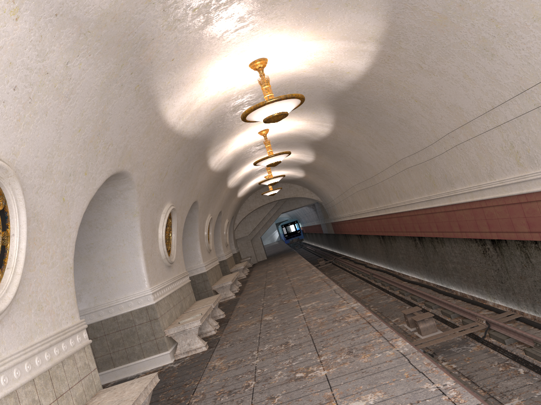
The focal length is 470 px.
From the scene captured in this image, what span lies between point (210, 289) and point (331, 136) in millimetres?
5525

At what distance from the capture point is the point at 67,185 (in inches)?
183

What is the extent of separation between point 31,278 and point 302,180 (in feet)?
65.0

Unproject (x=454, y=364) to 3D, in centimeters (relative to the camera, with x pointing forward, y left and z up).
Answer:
(683, -269, -237)

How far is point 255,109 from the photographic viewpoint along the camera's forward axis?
6.66 m

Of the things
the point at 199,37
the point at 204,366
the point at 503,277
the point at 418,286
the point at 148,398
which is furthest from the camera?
the point at 418,286

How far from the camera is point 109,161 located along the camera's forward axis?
5.57m

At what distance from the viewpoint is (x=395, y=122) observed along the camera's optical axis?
9068mm

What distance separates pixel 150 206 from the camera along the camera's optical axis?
7.87 meters

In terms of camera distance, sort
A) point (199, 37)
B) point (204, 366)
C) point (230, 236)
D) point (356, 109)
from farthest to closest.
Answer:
1. point (230, 236)
2. point (356, 109)
3. point (204, 366)
4. point (199, 37)

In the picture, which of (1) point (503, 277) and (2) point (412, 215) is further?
(2) point (412, 215)

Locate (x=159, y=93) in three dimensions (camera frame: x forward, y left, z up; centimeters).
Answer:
(588, 140, 138)

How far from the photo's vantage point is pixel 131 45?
178 inches

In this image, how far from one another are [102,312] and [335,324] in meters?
3.73

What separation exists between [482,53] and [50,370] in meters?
5.58

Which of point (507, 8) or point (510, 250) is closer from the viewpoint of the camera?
point (507, 8)

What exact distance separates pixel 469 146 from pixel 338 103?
3.08 m

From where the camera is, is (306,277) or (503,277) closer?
(503,277)

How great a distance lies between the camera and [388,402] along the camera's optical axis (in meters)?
3.57

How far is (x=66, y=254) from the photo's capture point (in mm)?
4731

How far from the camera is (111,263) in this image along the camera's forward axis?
7516 mm

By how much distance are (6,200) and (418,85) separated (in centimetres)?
586

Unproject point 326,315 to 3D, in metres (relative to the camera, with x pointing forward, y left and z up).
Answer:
(7.35, -0.88, -1.77)
